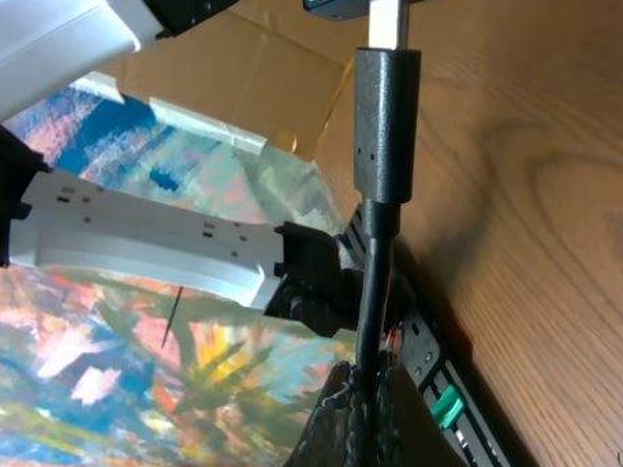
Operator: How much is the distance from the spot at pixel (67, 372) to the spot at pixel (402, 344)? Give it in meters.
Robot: 1.030 m.
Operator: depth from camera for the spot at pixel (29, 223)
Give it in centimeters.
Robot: 31.3 cm.
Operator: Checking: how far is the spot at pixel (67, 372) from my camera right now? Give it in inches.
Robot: 45.6 in.
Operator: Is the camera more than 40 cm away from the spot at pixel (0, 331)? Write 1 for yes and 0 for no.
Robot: 1
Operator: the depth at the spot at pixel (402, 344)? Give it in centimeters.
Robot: 42.7 cm.
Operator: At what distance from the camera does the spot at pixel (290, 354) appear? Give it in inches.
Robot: 50.1 in.
